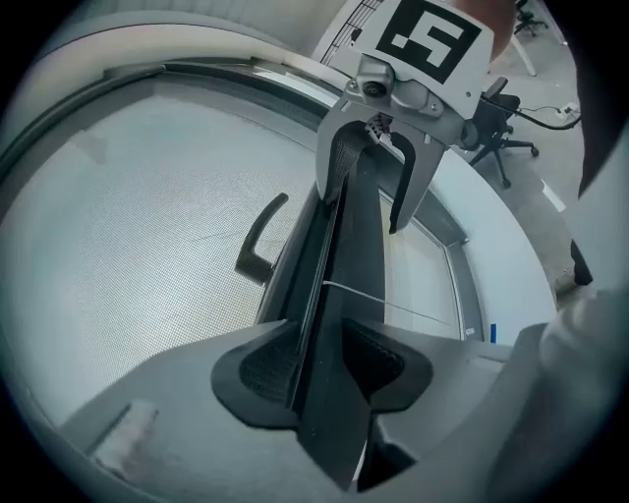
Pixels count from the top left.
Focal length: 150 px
the spot at [218, 199] vs the spot at [324, 150] nearer ... the spot at [324, 150]
deeper of the spot at [425, 296] and the spot at [436, 157] ... the spot at [425, 296]
camera range to the spot at [255, 159] ... 258 mm
the spot at [181, 237] observed depth ... 142 mm
measured depth of the spot at [332, 134] ... 124 mm
